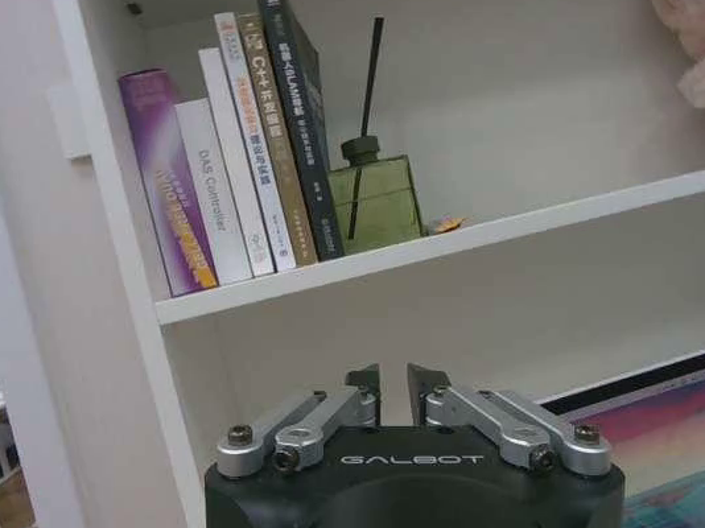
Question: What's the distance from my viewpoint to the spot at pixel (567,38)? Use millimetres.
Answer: It's roughly 695 millimetres from the lens.

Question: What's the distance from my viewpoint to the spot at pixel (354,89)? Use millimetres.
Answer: It's roughly 670 millimetres from the lens.

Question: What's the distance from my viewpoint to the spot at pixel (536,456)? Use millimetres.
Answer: It's roughly 127 millimetres from the lens.

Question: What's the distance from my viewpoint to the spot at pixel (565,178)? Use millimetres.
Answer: It's roughly 698 millimetres from the lens.

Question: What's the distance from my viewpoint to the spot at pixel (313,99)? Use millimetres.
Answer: It's roughly 537 millimetres from the lens.

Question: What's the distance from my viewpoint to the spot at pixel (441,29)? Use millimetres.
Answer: It's roughly 678 millimetres from the lens.

